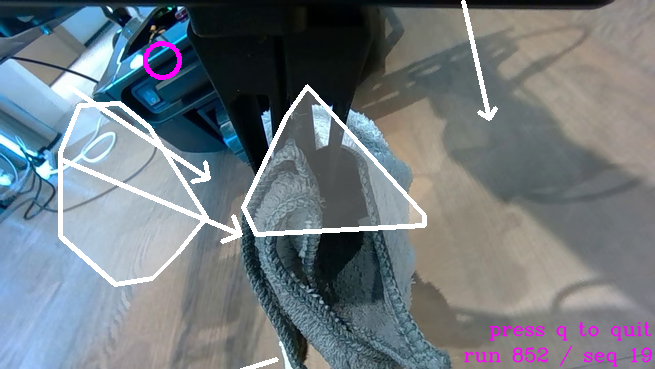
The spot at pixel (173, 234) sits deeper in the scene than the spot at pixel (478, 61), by 4 inches.
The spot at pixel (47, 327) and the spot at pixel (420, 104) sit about 30 inches from each other.
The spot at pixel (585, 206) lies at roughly 12 inches from the camera.
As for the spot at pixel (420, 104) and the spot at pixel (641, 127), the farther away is the spot at pixel (420, 104).
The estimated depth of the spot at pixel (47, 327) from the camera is 24 inches.
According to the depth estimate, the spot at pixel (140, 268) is 23 inches from the camera.
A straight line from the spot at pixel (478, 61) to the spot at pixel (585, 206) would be 11 inches long.
